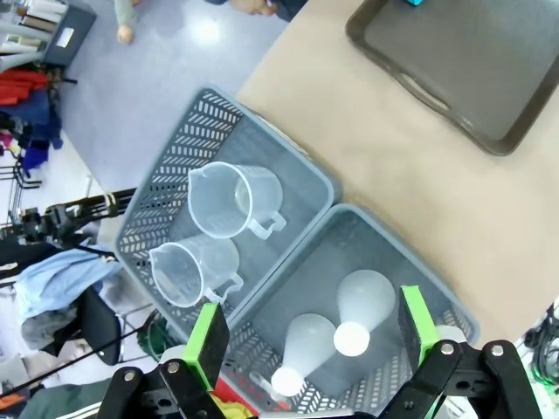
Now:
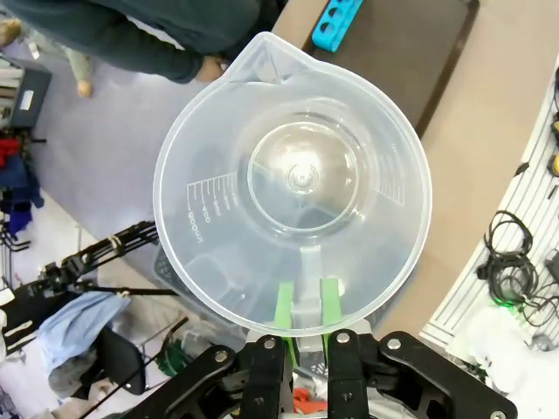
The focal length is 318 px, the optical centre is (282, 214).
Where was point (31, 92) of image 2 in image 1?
[71, 30]
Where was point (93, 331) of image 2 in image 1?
[77, 289]
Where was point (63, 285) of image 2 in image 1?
[40, 235]
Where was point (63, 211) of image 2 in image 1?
[78, 157]
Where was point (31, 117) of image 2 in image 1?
[68, 56]
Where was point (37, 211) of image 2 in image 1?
[54, 152]
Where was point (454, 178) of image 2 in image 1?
[544, 212]
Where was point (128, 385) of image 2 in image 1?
[102, 353]
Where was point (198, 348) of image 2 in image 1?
[182, 334]
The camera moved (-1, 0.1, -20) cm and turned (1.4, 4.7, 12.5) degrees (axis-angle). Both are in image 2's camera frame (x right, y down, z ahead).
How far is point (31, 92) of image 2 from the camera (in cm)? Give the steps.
In image 1: (71, 30)
Lens distortion: too large to triangulate
Estimated depth ≈ 183.4 cm
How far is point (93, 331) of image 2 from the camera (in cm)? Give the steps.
In image 1: (77, 289)
Lens distortion: too large to triangulate
Estimated depth ≈ 155.9 cm
